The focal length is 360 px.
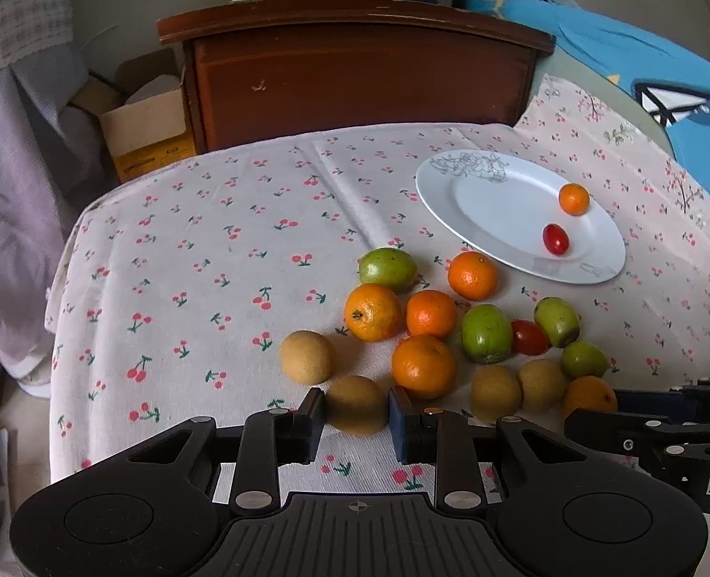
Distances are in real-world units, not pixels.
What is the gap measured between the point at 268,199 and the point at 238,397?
0.182 metres

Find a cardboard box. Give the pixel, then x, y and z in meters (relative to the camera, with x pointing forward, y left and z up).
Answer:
(142,123), at (0.387, 0.290, 0.230)

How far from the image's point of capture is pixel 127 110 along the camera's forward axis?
0.366m

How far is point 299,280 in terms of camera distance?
0.744 feet

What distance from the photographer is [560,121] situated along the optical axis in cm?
39.0

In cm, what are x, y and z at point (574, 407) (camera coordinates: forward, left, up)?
(14.2, -10.7, -5.6)

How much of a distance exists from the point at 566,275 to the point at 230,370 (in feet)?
0.745

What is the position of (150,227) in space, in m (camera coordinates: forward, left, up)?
(0.263, 0.172, 0.054)

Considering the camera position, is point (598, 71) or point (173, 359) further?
point (598, 71)

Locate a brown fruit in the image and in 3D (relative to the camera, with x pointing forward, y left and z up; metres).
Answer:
(356,405), at (0.139, -0.001, -0.047)

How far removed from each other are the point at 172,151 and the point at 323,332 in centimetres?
41.8

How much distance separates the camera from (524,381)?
0.519 ft

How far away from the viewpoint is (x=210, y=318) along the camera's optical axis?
0.656 ft

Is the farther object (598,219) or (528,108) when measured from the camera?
(528,108)

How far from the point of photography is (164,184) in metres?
0.309

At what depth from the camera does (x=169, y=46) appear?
0.525 m

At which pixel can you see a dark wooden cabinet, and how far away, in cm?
[359, 71], 34.4 cm

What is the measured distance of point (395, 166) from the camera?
1.107ft

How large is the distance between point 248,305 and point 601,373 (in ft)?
0.705

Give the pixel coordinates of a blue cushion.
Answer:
(645,90)

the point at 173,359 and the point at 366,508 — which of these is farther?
the point at 173,359
